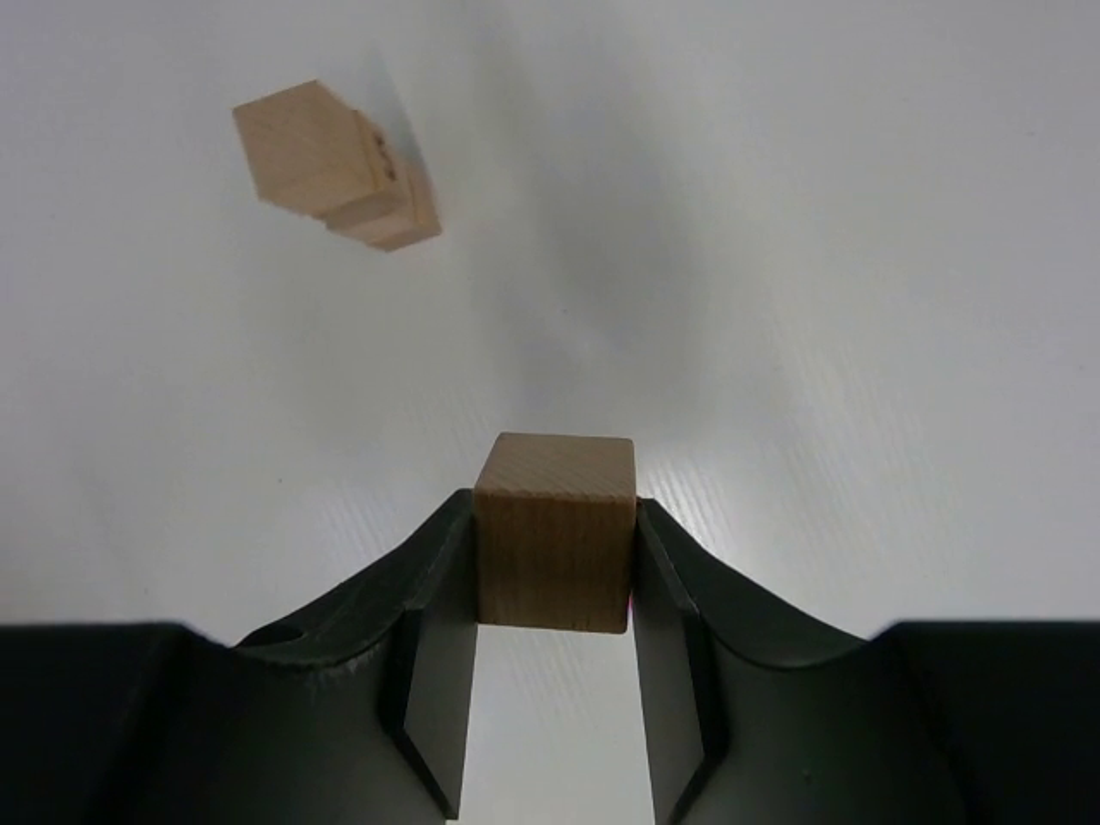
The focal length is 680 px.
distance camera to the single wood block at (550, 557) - 12.7 cm.
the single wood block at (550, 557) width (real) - 2.9 cm.
